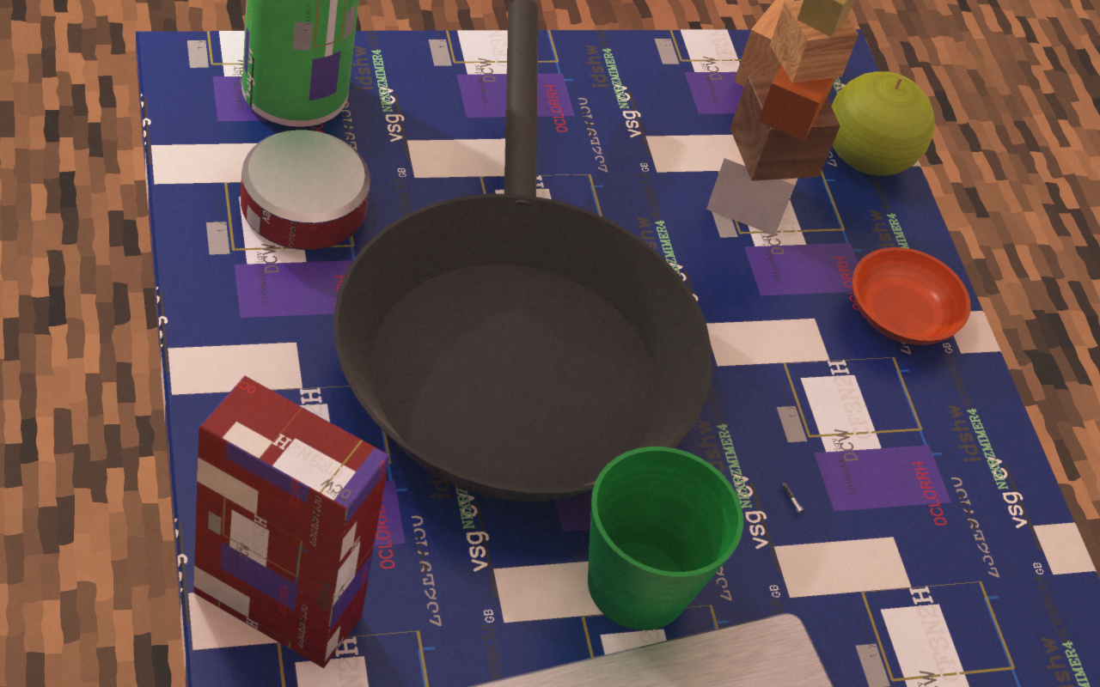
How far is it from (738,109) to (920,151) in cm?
15.1

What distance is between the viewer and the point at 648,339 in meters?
1.187

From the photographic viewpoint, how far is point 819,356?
1.214 meters

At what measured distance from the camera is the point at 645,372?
1.175 meters

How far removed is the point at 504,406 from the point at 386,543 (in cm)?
12.7

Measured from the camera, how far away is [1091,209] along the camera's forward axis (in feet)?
8.372

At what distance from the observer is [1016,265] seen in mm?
2455

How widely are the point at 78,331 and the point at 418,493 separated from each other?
1.138 metres

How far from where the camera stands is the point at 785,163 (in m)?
1.227

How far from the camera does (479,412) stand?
1.131 meters

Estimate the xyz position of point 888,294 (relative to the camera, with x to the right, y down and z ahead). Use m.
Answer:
(0.236, -0.034, 1.256)

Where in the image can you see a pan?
(520, 328)

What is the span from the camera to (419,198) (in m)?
1.243

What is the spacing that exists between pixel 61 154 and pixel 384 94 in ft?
3.635

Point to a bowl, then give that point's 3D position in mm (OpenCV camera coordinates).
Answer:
[910,295], at (253, -33, 1259)

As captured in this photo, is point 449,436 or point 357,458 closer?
point 357,458

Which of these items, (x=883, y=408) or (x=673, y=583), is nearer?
(x=673, y=583)

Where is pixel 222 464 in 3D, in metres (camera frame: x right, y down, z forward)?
(-0.166, 0.061, 0.910)

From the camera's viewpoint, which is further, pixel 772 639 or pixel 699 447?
pixel 699 447
